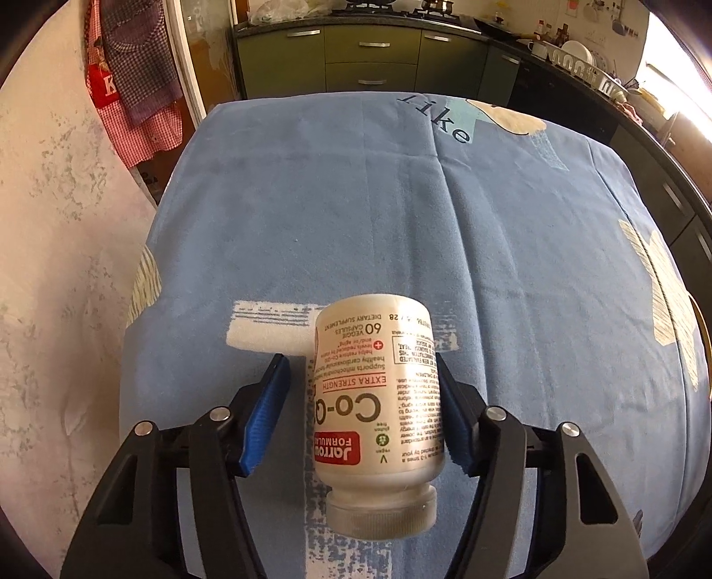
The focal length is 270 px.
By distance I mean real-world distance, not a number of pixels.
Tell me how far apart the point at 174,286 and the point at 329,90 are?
138.0 centimetres

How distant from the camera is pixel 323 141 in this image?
21.0 cm

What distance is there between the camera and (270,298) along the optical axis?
144 mm

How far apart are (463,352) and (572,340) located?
0.083 m

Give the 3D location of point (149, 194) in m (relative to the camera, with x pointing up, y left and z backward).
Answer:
(0.367, 0.756, -0.761)

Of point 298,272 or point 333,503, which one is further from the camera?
point 298,272

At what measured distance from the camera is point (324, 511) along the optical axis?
0.305ft

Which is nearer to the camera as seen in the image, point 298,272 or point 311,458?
point 311,458

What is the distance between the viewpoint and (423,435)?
7.3cm

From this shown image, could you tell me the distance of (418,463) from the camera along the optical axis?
2.69 inches

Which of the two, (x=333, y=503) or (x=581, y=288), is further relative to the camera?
(x=581, y=288)

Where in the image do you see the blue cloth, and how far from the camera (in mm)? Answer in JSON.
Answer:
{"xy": [333, 214], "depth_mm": 173}

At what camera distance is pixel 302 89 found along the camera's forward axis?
1.064 m

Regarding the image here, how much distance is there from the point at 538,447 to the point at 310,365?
10.4cm

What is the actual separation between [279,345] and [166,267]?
0.103 meters

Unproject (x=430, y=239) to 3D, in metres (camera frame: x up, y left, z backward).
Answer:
(0.034, -0.048, -0.164)

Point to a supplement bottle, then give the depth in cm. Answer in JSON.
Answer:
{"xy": [378, 400], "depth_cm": 7.6}

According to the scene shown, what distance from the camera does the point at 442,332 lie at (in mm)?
135

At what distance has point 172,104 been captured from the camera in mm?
547
